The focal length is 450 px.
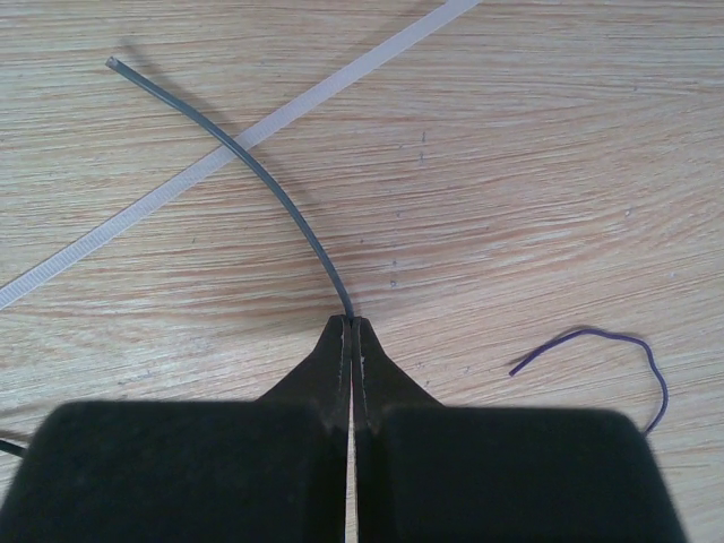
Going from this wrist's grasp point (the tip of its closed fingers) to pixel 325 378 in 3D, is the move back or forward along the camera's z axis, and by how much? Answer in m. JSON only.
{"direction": "back", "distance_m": 0.058}

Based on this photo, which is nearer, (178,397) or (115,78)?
(115,78)

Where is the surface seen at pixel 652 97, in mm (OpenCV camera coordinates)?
(100, -62, 154)

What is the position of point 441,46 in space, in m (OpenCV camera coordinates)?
(0.023, -0.067, 0.131)

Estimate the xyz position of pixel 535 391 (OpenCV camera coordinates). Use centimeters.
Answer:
(7.2, 5.0, 18.7)

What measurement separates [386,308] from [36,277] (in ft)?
0.347

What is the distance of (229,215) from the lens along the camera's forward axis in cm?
13.2

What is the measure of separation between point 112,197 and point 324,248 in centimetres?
6.2

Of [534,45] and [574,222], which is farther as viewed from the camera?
[574,222]

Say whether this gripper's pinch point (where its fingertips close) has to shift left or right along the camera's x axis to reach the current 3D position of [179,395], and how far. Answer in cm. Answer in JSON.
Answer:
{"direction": "left", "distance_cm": 5.6}

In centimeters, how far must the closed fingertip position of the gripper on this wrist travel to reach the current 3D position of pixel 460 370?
5.3

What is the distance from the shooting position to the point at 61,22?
107 mm

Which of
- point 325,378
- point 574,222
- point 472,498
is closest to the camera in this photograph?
point 472,498

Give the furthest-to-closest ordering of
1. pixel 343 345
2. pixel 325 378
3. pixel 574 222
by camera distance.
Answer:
pixel 574 222, pixel 343 345, pixel 325 378

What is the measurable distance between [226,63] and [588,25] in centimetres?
11.2

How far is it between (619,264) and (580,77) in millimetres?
74

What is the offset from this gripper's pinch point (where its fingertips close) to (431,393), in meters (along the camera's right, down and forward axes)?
(0.032, 0.028, 0.024)

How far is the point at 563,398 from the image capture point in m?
0.193

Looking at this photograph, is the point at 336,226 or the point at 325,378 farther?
the point at 336,226

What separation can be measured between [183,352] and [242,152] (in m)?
0.067

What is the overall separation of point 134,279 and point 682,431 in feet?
0.847

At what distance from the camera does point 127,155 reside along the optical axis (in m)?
0.120

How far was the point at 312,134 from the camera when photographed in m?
0.130

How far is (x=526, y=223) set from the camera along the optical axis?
0.519 feet

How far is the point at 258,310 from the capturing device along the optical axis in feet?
0.474

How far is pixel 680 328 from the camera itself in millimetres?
196

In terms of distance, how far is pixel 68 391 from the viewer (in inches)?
5.42
